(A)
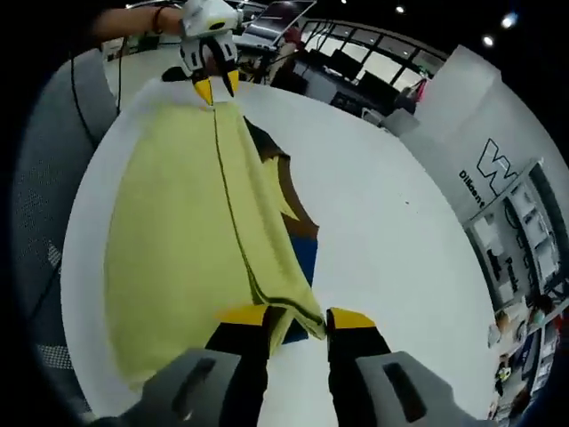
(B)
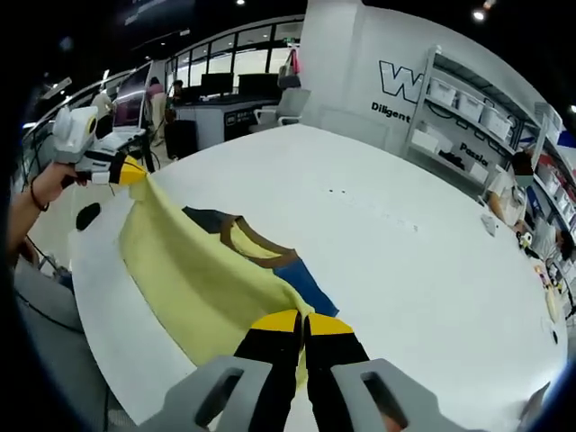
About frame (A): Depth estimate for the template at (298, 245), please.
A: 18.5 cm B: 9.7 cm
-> A
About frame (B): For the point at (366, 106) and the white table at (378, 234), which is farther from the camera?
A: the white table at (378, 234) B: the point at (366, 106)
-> B
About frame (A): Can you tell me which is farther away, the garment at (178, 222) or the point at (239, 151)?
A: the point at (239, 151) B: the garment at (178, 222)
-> A
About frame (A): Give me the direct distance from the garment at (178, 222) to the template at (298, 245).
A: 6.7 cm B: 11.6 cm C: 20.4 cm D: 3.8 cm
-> B
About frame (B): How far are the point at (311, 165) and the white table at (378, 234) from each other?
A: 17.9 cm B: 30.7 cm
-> B
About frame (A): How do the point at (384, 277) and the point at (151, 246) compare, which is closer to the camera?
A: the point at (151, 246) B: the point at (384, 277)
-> A
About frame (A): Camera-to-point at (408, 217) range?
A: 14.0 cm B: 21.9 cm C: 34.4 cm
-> C
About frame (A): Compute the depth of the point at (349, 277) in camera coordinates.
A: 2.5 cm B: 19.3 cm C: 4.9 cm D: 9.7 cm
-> B
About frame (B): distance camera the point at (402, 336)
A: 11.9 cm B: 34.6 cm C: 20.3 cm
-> C
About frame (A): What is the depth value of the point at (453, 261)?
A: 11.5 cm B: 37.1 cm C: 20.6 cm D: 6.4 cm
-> B
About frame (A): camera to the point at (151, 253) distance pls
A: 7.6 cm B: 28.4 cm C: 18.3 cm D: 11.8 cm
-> D
